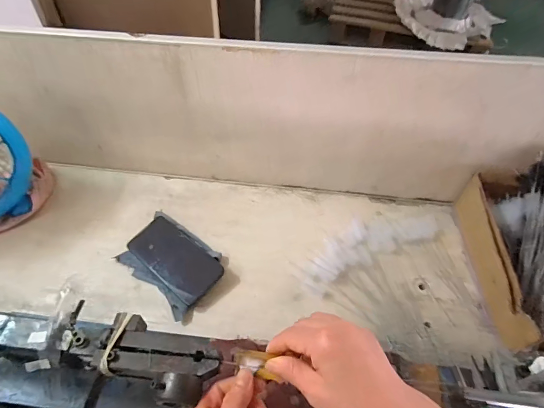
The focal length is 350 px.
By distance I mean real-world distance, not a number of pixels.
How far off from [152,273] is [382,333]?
1.179 feet

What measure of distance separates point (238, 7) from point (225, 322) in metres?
2.221

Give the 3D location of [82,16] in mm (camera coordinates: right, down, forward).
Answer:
(-778, -771, 1433)

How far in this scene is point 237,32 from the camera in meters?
2.293

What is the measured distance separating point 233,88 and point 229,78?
1.7 cm

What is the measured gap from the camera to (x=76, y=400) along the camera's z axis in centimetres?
40.5

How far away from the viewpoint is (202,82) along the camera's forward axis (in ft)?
1.742

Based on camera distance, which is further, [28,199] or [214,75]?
[28,199]

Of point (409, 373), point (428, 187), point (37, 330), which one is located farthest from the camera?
point (428, 187)

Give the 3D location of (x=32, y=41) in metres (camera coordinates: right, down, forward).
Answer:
(-0.359, -0.243, 0.522)

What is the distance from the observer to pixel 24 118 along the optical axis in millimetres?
639

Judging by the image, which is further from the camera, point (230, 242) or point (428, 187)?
point (428, 187)

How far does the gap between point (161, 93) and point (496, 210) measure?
1.929 feet

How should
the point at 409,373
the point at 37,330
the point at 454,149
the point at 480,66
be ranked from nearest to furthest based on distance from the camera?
the point at 37,330 < the point at 409,373 < the point at 480,66 < the point at 454,149

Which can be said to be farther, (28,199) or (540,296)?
(28,199)

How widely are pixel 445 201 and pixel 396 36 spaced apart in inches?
91.48

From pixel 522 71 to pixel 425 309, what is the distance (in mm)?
364

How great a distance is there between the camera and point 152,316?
503 mm

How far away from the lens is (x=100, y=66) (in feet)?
1.789

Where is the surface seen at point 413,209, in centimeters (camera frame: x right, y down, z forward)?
(26.3, 1.0, 64.8)

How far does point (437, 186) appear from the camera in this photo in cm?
65.8

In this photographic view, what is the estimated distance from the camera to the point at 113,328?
0.341 m

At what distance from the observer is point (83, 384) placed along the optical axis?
42.2cm
